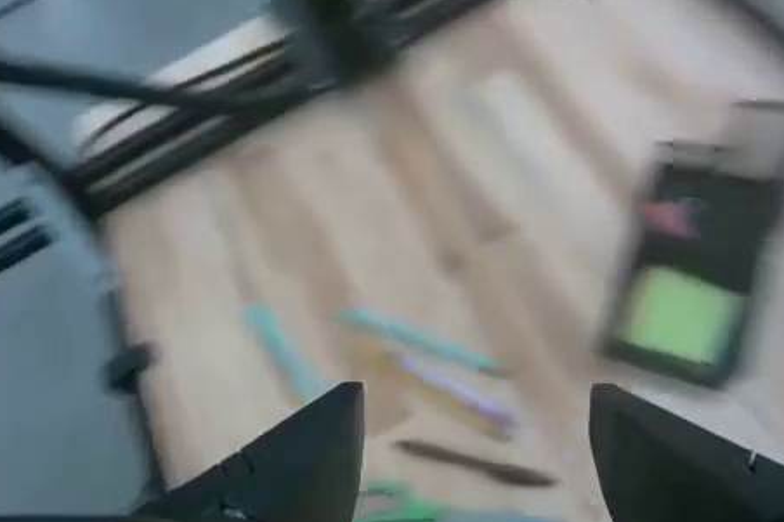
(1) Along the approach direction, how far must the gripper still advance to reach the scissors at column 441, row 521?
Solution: roughly 26.9 cm
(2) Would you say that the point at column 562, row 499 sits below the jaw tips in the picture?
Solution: yes
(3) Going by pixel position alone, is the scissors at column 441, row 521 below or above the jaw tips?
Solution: below
